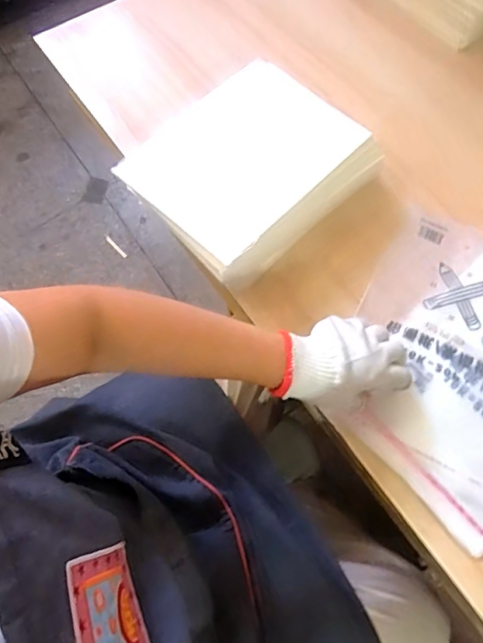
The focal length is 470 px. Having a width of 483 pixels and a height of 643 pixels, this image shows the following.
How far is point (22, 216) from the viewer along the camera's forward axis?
1.548 metres

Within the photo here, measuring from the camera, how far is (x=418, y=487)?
0.501 m

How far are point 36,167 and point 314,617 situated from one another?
1.643 meters

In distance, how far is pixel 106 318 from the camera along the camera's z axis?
386 millimetres

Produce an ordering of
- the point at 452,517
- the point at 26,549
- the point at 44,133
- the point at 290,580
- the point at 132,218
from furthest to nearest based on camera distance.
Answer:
the point at 44,133, the point at 132,218, the point at 290,580, the point at 452,517, the point at 26,549

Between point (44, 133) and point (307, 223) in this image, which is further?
point (44, 133)

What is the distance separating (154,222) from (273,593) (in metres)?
1.261

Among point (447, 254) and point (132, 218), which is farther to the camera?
point (132, 218)

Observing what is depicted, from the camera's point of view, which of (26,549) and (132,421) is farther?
(132,421)

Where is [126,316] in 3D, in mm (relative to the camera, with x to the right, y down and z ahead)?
(-96, -5, 393)

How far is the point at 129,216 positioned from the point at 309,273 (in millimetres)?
1144

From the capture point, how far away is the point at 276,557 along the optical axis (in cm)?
55.8

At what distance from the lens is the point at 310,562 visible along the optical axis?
0.567 metres

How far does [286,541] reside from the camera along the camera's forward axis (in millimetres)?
576

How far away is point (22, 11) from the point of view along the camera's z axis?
5.948 feet

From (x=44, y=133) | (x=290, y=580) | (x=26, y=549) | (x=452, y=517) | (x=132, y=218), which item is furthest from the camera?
(x=44, y=133)

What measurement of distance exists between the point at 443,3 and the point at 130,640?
0.863 meters

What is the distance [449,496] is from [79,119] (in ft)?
5.945

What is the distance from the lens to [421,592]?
606mm

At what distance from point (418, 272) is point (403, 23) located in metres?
0.425

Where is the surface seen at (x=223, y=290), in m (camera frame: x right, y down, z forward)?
(-0.022, -0.037, 0.548)

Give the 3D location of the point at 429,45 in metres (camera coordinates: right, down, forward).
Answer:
(0.290, -0.427, 0.705)

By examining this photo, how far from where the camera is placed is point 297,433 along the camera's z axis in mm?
1177
